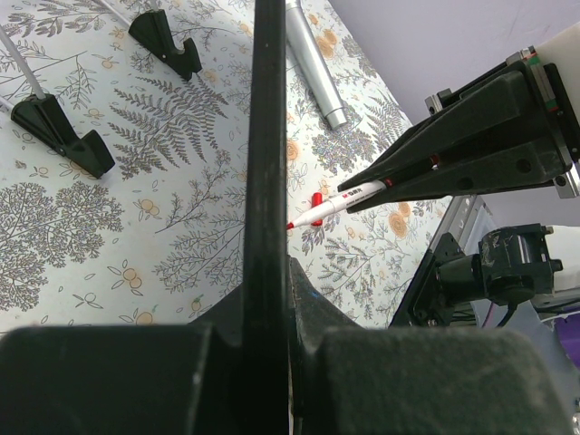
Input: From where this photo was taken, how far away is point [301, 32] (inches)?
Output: 18.6 inches
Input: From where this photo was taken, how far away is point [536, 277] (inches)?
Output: 15.7 inches
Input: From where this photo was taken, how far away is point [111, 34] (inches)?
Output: 13.1 inches
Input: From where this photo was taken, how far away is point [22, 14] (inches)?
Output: 11.4 inches
